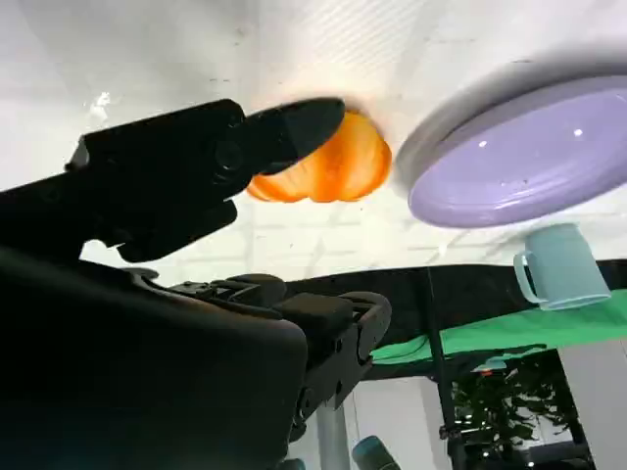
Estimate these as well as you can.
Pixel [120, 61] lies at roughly 19.2cm from the camera.
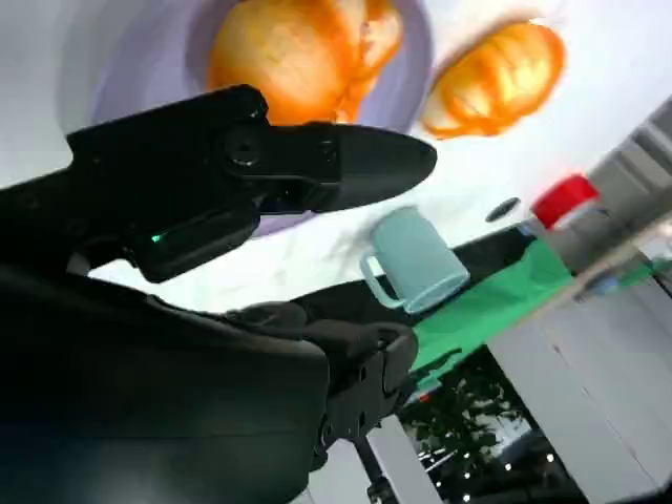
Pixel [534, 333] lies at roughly 236.3cm from the camera.
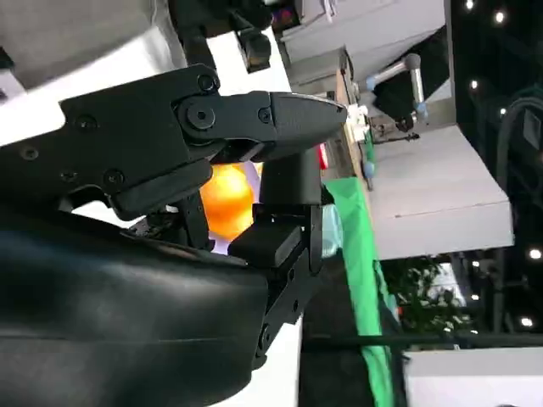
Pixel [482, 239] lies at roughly 263.8cm from the camera.
